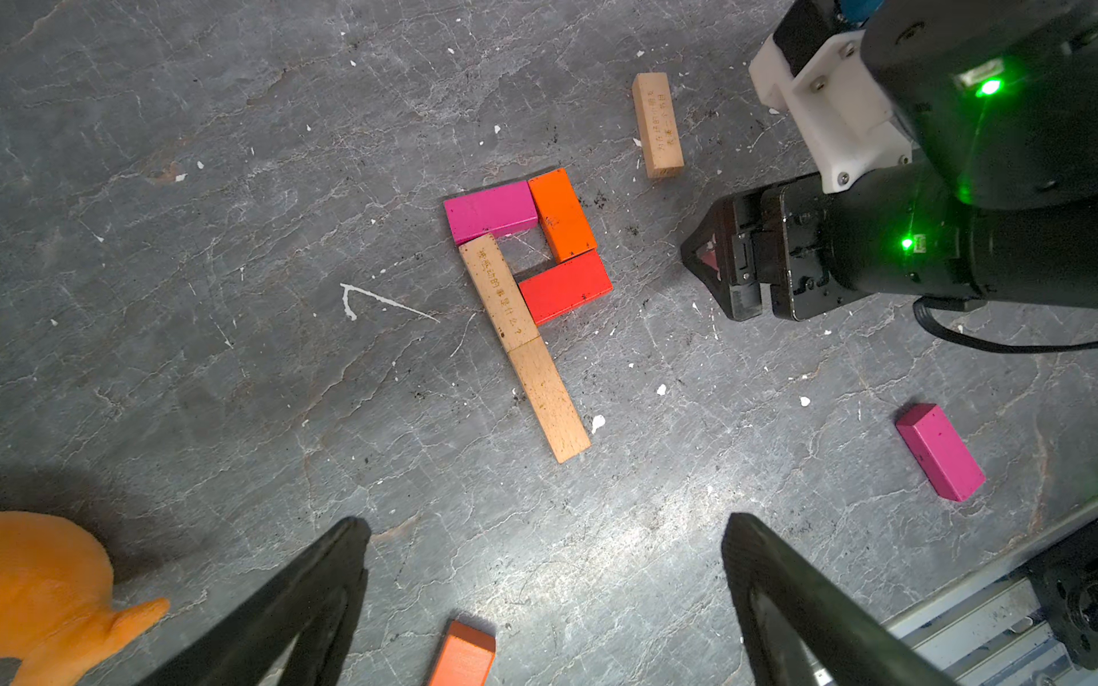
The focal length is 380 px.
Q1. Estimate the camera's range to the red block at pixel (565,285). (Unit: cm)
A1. The red block at pixel (565,285) sits about 26.3 centimeters away.

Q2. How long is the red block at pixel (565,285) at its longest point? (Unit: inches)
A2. 2.3 inches or so.

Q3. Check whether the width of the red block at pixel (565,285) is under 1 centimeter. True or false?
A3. False.

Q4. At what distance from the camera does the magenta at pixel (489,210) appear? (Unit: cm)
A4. Its depth is about 26.4 centimeters.

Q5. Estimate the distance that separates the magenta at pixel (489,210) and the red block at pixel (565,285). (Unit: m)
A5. The distance is about 0.071 meters.

